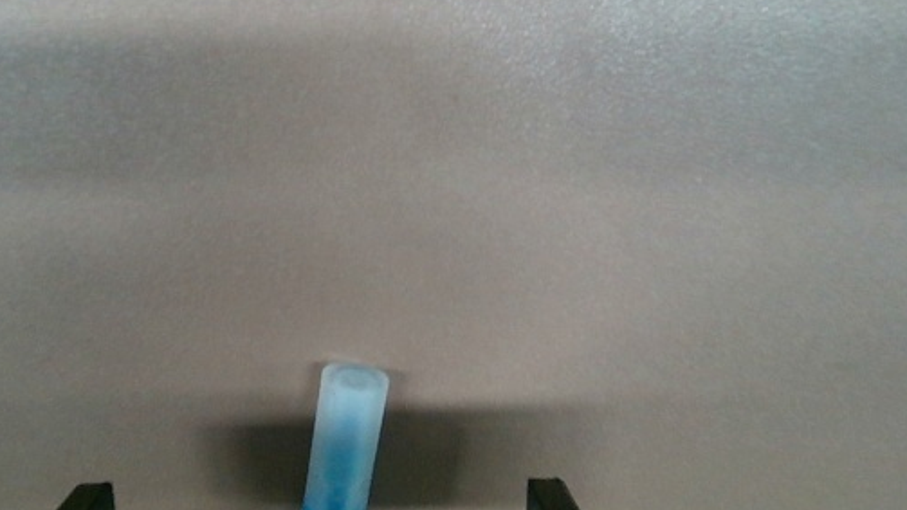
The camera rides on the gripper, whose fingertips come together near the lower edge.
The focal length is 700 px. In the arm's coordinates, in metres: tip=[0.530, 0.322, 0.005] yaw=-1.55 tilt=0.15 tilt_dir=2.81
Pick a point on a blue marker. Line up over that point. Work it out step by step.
Blue marker: at (354, 390)
Going straight down, the gripper lands at: (322, 492)
Gap right in the image ≈ 0.009 m
Gap up in the image ≈ 0.025 m
Image right, in the arm's axes = (cos(yaw), sin(yaw)) = (cos(-1.55), sin(-1.55)) = (0.021, -1.000)
Image up, in the arm's axes = (-sin(yaw), cos(yaw)) = (1.000, 0.021)
Move = gap right × image right + gap up × image up = 0.009 × (0.021, -1.000) + 0.025 × (1.000, 0.021) = (0.025, -0.008) m
New position = tip + move = (0.530, 0.322) + (0.025, -0.008) = (0.555, 0.314) m
Distance to move = √(0.025² + (-0.008)²) = 0.026 m
Already lined up (within 0.02 m)? 0.026 ≥ 0.02, so no
